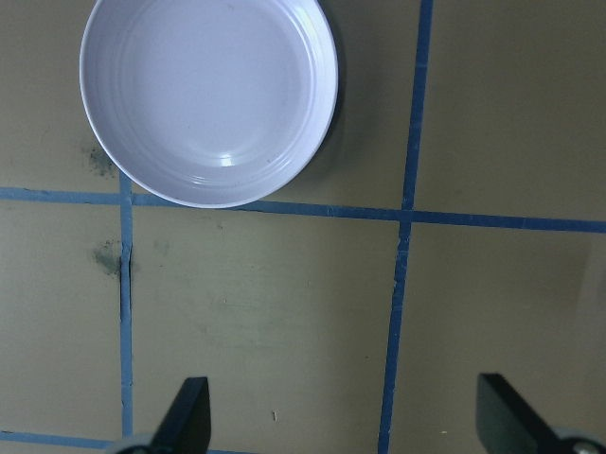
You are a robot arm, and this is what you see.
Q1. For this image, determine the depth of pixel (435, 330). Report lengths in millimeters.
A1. Around 386 millimeters

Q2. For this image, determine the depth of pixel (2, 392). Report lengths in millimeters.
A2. Around 415 millimeters

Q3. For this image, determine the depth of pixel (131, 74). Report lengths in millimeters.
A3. Around 353 millimeters

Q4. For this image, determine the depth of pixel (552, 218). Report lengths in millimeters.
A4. Around 365 millimeters

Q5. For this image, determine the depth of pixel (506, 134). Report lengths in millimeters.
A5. Around 356 millimeters

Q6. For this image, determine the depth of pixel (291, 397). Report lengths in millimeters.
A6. Around 403 millimeters

